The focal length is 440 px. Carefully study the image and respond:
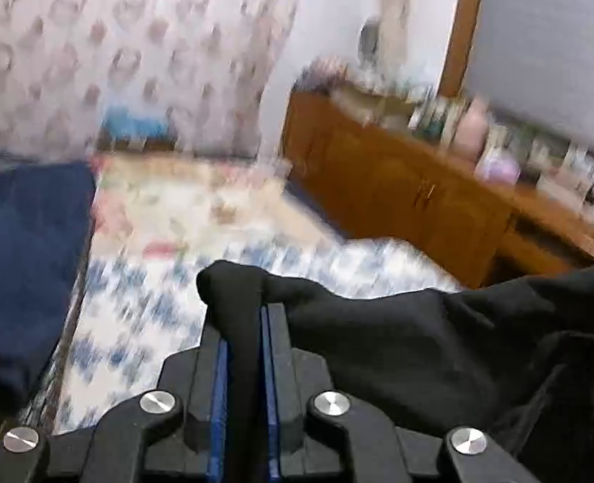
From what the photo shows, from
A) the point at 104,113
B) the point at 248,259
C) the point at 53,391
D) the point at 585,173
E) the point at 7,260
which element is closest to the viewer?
the point at 53,391

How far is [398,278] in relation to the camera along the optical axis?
0.62 metres

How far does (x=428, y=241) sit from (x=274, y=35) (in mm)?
1290

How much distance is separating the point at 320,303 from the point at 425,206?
153.7 centimetres

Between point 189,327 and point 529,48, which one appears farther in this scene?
point 529,48

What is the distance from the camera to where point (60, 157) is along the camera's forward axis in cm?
185.2

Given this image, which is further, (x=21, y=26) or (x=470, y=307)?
(x=21, y=26)

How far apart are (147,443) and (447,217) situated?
5.188ft

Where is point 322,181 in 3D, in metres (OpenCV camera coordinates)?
(0.127, -0.288, 2.159)

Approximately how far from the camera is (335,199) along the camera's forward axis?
2081mm

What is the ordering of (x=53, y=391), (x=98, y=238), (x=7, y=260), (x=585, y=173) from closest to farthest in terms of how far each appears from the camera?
(x=53, y=391)
(x=7, y=260)
(x=98, y=238)
(x=585, y=173)

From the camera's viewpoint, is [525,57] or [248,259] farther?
[525,57]

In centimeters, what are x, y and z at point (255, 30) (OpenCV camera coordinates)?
(-18.7, -104.2, 203.9)

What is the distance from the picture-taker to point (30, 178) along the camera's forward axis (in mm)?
363

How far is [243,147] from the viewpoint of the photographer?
7.545 ft

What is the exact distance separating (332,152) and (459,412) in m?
1.98

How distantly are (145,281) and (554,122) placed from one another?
175.2 centimetres

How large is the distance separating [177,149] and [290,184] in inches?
29.44

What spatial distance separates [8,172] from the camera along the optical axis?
35.6 centimetres

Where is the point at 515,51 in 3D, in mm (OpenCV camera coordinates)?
(990, -809, 1679)

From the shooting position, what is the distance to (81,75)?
1.74 meters

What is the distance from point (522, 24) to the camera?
1.62 metres

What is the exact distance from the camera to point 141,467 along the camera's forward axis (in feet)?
0.21
